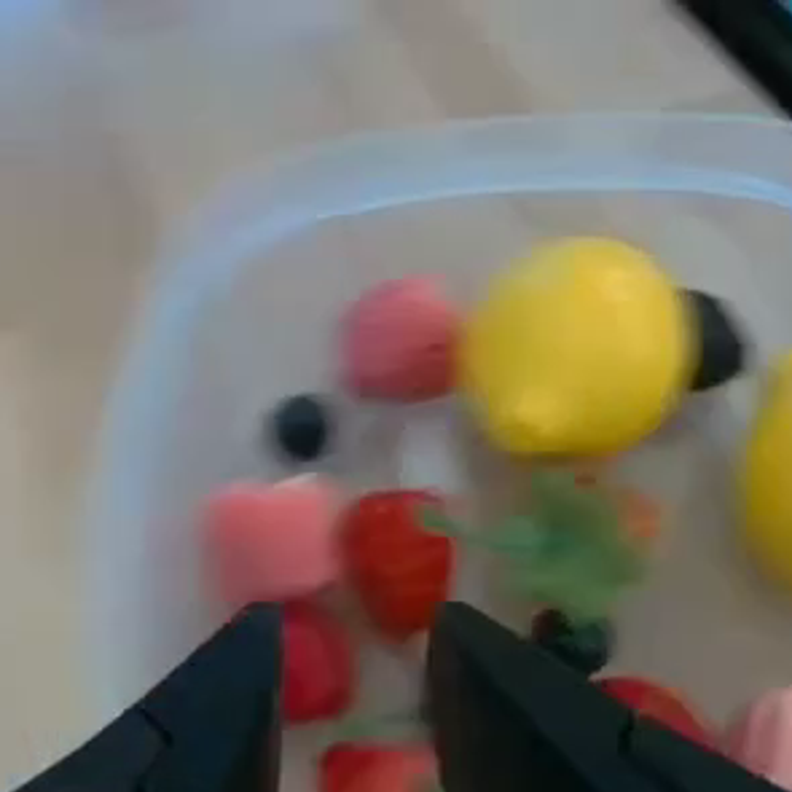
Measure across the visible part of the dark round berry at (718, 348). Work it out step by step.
True size ≈ 1.9 cm
Opposite edges: (717, 298), (719, 381)
Apparent size = √((719 − 717)² + (381 − 298)²) = 83 px
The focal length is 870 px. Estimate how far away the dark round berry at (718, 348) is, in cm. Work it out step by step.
Depth = focal length × true size ÷ apparent size = 870 × 1.9 ÷ 83 = 19.9 cm
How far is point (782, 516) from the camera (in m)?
0.162
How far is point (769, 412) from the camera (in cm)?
17.1
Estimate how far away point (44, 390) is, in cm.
21.8
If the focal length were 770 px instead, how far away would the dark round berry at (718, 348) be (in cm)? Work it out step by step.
Depth = focal length × true size ÷ apparent size = 770 × 1.9 ÷ 83 = 17.6 cm
